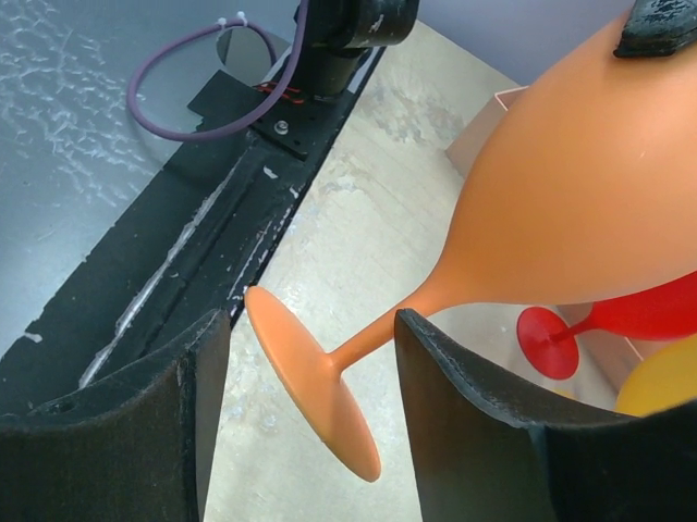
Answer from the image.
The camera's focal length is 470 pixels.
| closest between the spot at pixel (290, 268) and the spot at pixel (196, 401) | The spot at pixel (196, 401) |
| closest between the spot at pixel (44, 310) and the spot at pixel (427, 209) | The spot at pixel (44, 310) |
| closest between the spot at pixel (215, 209) and the spot at pixel (663, 41) | The spot at pixel (663, 41) |
| 3D dist the spot at pixel (196, 401) to the spot at pixel (44, 310) | 248 mm |
| the spot at pixel (545, 310) z distance from camera | 489 mm |
| line length the spot at pixel (663, 41) to the spot at pixel (290, 268) | 304 mm |
